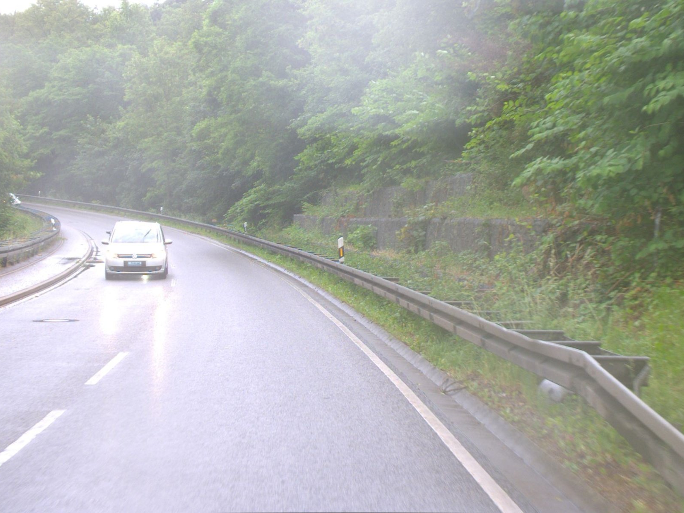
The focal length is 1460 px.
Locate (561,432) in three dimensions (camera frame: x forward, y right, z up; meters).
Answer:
(10.70, 1.60, -1.27)

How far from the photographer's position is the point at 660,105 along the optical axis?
17005 millimetres

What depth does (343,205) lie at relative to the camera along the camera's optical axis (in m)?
55.4

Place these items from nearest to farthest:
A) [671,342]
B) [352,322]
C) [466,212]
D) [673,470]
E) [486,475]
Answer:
[673,470]
[486,475]
[671,342]
[352,322]
[466,212]

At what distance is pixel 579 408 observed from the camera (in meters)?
10.5

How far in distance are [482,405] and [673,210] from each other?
4.32 meters

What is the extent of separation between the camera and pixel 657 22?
61.0 feet

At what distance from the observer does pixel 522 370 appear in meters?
13.2

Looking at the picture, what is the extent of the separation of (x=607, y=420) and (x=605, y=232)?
9.37 m

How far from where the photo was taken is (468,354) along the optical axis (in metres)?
16.4

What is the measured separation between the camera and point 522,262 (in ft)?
67.5

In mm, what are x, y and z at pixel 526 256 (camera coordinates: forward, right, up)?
(18399, 2314, -2)

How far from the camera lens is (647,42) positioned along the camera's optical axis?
62.3 ft

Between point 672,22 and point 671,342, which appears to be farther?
point 672,22

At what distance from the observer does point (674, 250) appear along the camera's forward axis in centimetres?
1571

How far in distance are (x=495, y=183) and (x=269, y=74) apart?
141ft

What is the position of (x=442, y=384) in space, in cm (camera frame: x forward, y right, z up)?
(1547, 106, -134)

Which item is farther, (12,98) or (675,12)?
(12,98)

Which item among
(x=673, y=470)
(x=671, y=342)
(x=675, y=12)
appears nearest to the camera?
(x=673, y=470)

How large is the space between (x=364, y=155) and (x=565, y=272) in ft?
96.1

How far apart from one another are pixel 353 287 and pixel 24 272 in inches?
488

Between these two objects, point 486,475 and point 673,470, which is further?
point 486,475

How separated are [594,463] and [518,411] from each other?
301 cm
